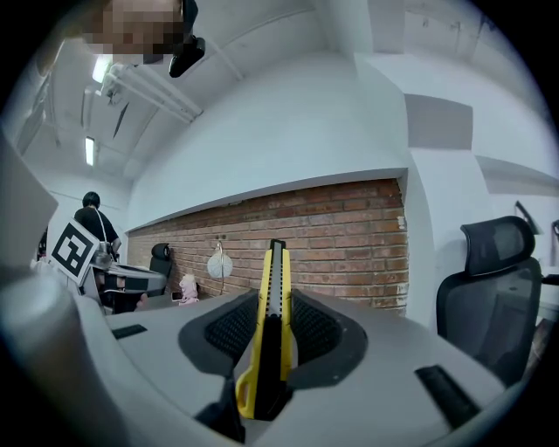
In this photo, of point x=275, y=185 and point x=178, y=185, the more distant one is point x=178, y=185.
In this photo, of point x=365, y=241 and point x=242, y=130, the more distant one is point x=242, y=130.
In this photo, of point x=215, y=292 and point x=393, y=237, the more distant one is point x=215, y=292.
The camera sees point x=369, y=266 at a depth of 0.51 meters.
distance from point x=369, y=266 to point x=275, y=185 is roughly 0.59 meters
